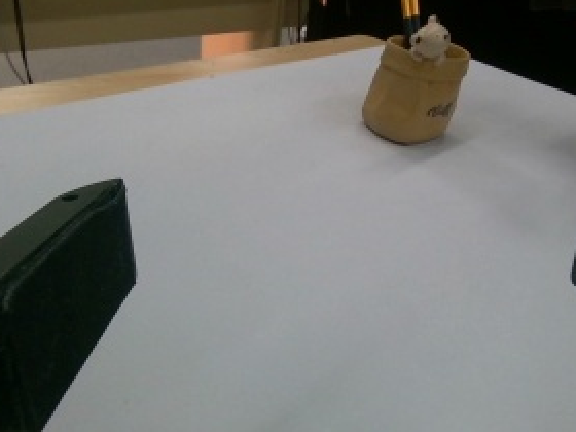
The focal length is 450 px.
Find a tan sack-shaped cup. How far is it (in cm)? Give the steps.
Pixel: (410, 101)
Endpoints: (375, 77), (455, 103)
Span in the image = √((455 - 375)² + (103 - 77)²) = 84 px
Real span ≈ 7.4 cm
Depth = focal length × real span / span in the image = 450 × 7.4 / 84 = 39.6 cm
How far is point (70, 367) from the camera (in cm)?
6.9
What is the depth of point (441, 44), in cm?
34.1
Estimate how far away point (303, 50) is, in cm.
65.4
